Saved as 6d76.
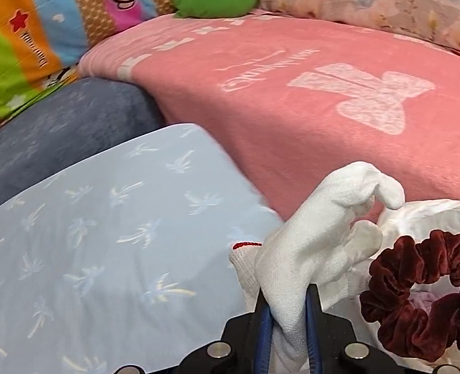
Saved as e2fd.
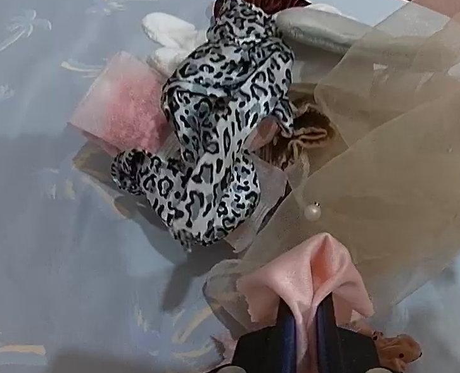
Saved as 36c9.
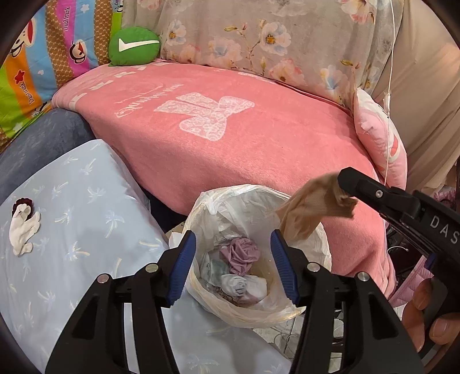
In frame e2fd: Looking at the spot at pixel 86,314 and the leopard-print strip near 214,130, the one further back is the spot at pixel 86,314.
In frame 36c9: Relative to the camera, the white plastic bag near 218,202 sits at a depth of 30.8 centimeters.
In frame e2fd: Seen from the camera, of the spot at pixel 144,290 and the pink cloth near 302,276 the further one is the spot at pixel 144,290.
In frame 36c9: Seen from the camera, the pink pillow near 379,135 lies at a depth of 40.4 centimeters.
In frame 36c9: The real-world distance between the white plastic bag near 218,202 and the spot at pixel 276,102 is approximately 46.1 centimeters.
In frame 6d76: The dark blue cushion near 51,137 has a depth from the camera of 62.0 centimeters.
